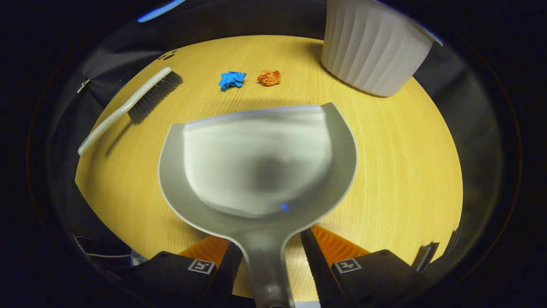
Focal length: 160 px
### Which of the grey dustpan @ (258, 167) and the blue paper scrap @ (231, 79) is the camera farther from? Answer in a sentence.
Comparing the grey dustpan @ (258, 167) with the blue paper scrap @ (231, 79), the object at greater depth is the blue paper scrap.

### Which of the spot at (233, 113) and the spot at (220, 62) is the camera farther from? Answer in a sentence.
Comparing the spot at (233, 113) with the spot at (220, 62), the object at greater depth is the spot at (220, 62).

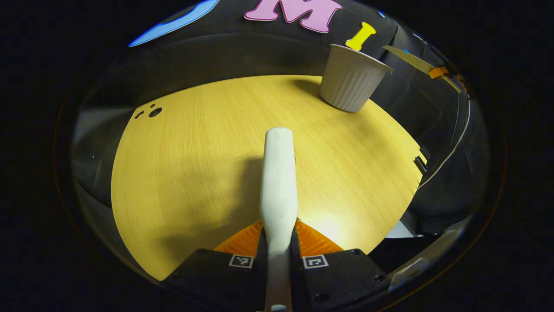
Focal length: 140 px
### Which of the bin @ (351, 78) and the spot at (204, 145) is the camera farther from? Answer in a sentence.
Comparing the bin @ (351, 78) with the spot at (204, 145), the object at greater depth is the bin @ (351, 78).

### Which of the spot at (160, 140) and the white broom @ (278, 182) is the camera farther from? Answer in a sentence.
Comparing the spot at (160, 140) with the white broom @ (278, 182), the object at greater depth is the spot at (160, 140).

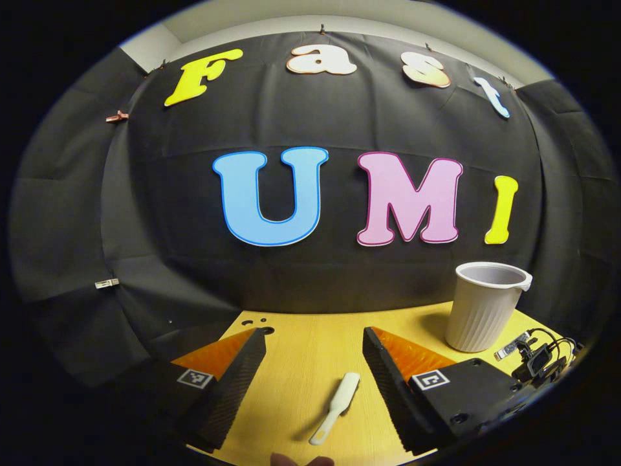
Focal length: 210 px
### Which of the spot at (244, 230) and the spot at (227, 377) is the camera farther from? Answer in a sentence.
Comparing the spot at (244, 230) with the spot at (227, 377), the object at greater depth is the spot at (244, 230).

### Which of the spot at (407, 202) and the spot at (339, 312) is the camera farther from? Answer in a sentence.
Comparing the spot at (407, 202) with the spot at (339, 312), the object at greater depth is the spot at (339, 312).

